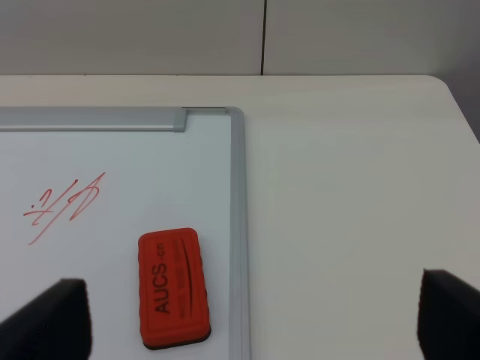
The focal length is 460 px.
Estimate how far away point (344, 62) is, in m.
0.632
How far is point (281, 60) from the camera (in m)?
0.626
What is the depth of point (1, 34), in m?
0.582
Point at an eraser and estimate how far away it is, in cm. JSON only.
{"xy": [173, 289], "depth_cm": 37.9}
